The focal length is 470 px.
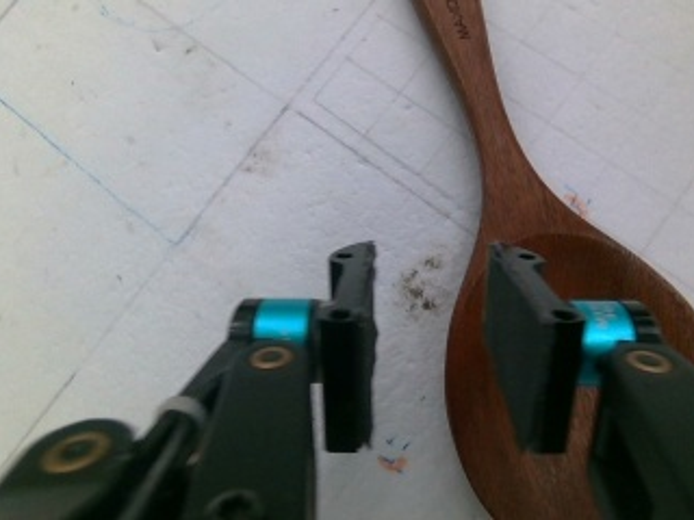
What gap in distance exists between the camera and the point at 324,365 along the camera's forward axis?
0.256 feet

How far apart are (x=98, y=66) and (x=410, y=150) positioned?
12.7 cm

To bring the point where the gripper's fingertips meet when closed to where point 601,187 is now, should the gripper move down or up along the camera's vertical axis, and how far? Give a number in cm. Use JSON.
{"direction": "up", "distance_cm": 3.0}

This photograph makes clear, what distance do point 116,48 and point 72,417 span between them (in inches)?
5.37

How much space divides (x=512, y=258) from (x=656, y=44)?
0.11 m

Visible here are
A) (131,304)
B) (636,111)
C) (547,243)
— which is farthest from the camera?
(131,304)

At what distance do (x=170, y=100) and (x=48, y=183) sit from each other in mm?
55

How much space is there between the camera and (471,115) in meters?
0.15

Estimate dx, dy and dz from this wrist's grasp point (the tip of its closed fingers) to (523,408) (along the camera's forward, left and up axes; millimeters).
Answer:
(-35, -11, -18)

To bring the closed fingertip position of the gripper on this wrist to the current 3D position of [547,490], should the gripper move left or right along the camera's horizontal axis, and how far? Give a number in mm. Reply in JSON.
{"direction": "right", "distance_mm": 27}

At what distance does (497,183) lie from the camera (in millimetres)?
138

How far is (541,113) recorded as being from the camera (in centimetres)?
15.0

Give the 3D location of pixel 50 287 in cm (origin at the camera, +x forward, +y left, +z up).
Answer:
(17.5, 10.4, -1.0)

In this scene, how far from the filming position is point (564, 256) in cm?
12.0

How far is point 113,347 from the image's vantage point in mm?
166

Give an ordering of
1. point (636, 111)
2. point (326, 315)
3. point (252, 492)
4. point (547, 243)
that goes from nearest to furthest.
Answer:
point (252, 492) → point (326, 315) → point (547, 243) → point (636, 111)

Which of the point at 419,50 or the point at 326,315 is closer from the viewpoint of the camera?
the point at 326,315

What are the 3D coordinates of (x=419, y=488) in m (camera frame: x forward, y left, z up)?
(0.137, -0.022, -0.068)

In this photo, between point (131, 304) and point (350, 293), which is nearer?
point (350, 293)

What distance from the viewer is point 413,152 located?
0.16 m

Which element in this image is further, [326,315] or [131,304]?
[131,304]

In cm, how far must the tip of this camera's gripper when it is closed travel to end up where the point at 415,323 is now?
3.6

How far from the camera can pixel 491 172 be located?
0.466 ft

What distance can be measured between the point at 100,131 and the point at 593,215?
17.7 cm

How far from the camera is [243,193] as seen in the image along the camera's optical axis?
16.6cm

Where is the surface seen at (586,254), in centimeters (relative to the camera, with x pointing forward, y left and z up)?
(11.8, -6.3, 0.1)

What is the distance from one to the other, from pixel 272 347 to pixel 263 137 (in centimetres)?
11.1
